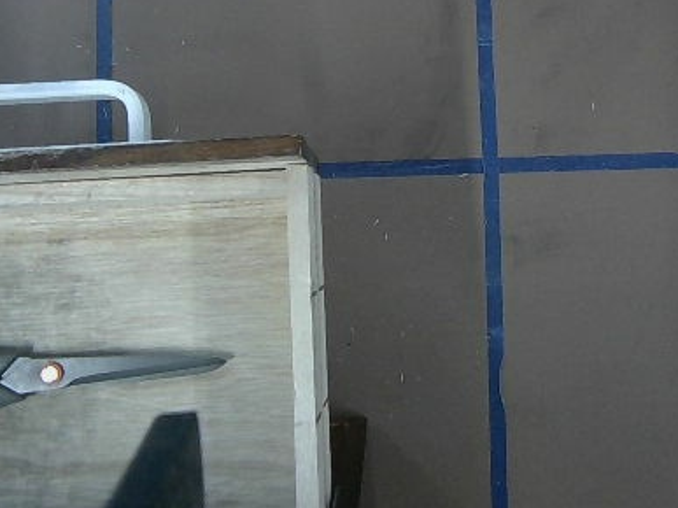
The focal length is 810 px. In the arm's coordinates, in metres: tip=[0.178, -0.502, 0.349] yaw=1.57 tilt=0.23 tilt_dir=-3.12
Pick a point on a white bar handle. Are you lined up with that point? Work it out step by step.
White bar handle: pixel (88, 88)
Spot straight below the gripper: (411, 294)
Gap right in the image ≈ -0.147 m
Gap up in the image ≈ 0.106 m
Image right, in the arm's axes = (cos(yaw), sin(yaw)) = (cos(1.57), sin(1.57)) = (0.001, 1.000)
Image up, in the arm's axes = (-sin(yaw), cos(yaw)) = (-1.000, 0.001)
Move = gap right * image right + gap up * image up = -0.147 * (0.001, 1.000) + 0.106 * (-1.000, 0.001) = (-0.106, -0.147) m
Target = tip + move = (0.178, -0.502) + (-0.106, -0.147) = (0.072, -0.649) m
Length of the move = sqrt((-0.106)^2 + (-0.147)^2) = 0.181 m
Lined up (within 0.02 m)? 0.181 >= 0.02, so no
